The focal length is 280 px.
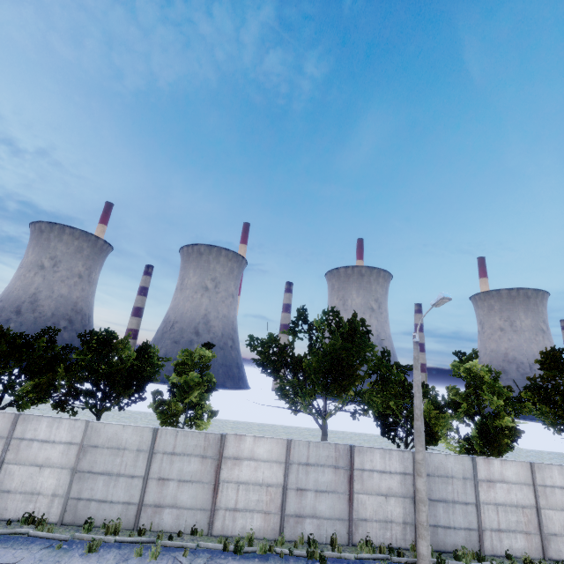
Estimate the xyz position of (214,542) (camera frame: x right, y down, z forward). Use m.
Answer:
(-2.63, 10.15, 10.99)

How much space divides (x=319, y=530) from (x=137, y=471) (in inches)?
314

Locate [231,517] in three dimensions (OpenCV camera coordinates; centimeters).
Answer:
(-208, 970, 1160)

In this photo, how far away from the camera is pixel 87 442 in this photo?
11.8 m

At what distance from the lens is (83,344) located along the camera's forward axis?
57.4ft

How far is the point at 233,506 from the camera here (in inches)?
461

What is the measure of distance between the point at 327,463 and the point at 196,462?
224 inches

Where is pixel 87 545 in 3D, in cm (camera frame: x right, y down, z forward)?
(-670, 907, 972)

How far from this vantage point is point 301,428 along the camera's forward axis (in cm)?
3556

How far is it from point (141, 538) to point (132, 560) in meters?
0.54

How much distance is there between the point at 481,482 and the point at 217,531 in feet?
39.0

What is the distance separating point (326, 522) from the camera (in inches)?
468

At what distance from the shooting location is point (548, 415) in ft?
60.0

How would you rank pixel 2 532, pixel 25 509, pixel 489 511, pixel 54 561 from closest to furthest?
pixel 54 561, pixel 2 532, pixel 25 509, pixel 489 511

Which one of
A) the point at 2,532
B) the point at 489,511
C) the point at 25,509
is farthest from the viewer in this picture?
the point at 489,511

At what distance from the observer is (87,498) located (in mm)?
11297

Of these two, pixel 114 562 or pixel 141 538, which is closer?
pixel 114 562

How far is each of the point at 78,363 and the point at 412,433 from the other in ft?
73.1

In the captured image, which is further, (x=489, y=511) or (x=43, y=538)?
(x=489, y=511)

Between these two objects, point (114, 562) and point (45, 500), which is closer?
point (114, 562)

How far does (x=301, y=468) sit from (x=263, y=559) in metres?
3.24

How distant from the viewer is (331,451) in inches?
499

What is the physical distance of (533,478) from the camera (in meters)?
13.1
